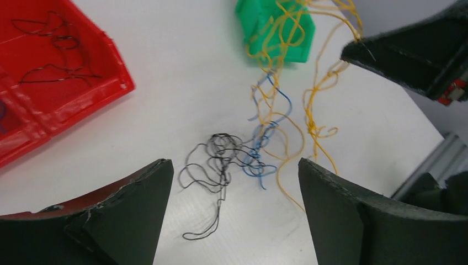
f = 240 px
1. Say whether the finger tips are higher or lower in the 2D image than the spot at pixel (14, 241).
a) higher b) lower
a
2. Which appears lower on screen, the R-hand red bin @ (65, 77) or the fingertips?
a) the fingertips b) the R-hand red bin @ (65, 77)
a
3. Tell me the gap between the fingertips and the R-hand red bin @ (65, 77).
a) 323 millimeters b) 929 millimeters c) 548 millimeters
a
